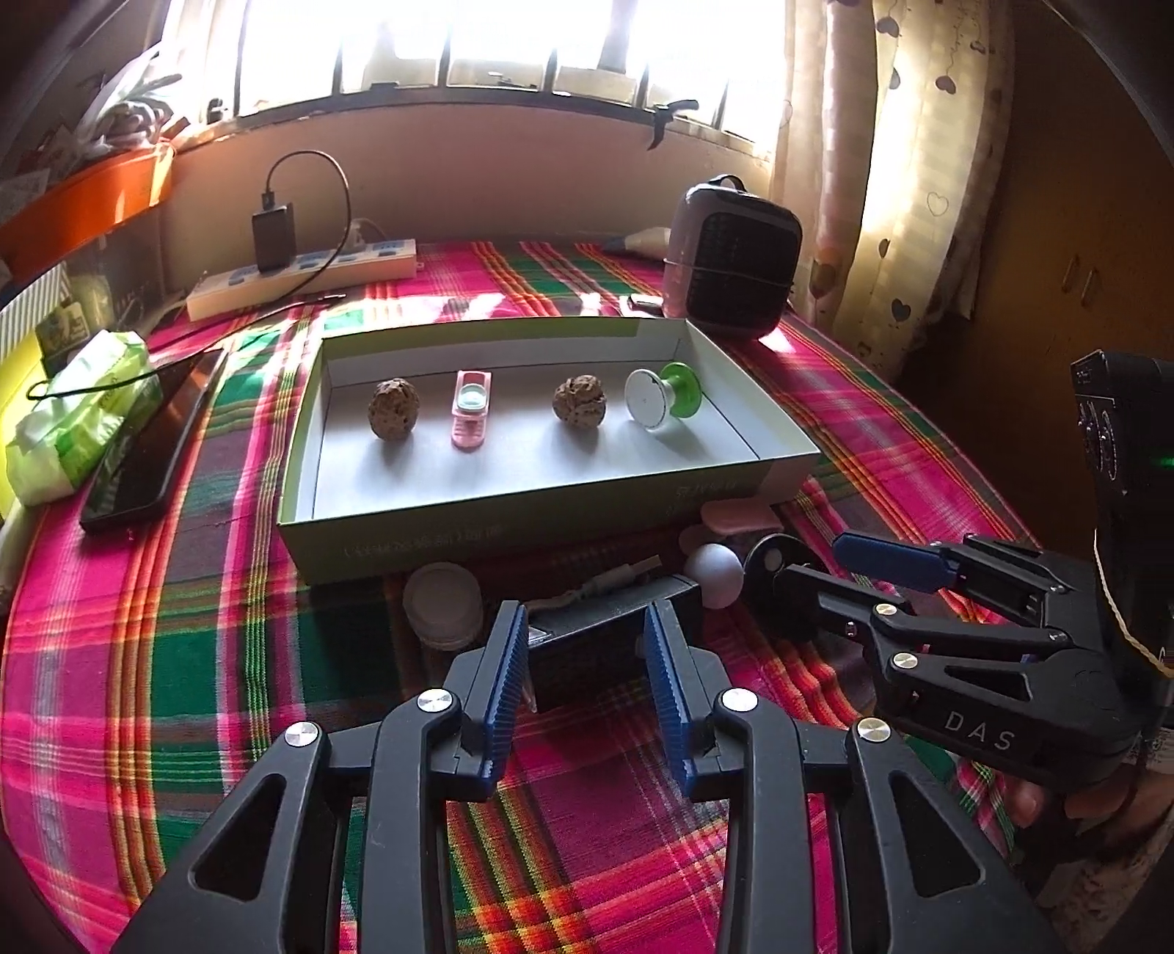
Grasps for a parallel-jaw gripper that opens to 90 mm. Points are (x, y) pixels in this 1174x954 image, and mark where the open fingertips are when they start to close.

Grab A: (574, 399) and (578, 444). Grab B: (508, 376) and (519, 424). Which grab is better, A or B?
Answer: A

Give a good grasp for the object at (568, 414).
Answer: [[530, 409], [613, 445]]

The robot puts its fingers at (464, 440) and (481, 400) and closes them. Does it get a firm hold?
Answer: No

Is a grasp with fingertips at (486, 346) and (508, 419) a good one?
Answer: No

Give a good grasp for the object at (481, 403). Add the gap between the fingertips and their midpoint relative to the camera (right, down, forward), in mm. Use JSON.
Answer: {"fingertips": [[427, 397], [527, 440]], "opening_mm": 67, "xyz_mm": [-59, -43, 230]}

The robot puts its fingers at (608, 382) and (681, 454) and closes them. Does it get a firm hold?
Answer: Yes

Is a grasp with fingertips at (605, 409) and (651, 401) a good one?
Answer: Yes

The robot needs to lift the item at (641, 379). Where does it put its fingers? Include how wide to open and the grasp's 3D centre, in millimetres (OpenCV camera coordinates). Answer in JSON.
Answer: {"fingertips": [[616, 383], [677, 453]], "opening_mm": 68, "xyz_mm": [32, -47, 251]}

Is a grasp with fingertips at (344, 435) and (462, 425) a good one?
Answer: No

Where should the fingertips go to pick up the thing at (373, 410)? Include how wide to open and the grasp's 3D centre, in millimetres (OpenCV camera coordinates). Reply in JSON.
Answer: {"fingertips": [[357, 464], [426, 398]], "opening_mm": 60, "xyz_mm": [-97, -35, 211]}

